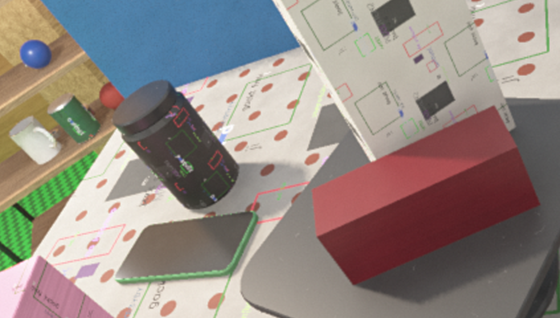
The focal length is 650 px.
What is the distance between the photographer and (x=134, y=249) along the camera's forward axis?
2.391 feet

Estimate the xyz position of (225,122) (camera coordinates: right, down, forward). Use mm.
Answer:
(-68, -46, 858)

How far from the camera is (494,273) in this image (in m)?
0.348

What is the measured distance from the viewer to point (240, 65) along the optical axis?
962 millimetres

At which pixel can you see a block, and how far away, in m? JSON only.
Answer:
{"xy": [422, 196], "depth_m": 0.359}

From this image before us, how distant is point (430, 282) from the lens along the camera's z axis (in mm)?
367

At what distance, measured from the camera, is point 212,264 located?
63.5 cm

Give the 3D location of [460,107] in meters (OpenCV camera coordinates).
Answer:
(0.114, -0.033, 0.405)

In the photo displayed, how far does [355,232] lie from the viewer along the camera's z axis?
37.4cm

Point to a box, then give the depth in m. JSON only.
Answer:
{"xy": [387, 25], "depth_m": 0.367}

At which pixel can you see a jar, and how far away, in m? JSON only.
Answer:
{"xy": [176, 145], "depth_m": 0.680}

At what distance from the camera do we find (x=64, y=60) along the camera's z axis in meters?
1.638

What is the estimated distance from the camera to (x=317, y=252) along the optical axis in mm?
440
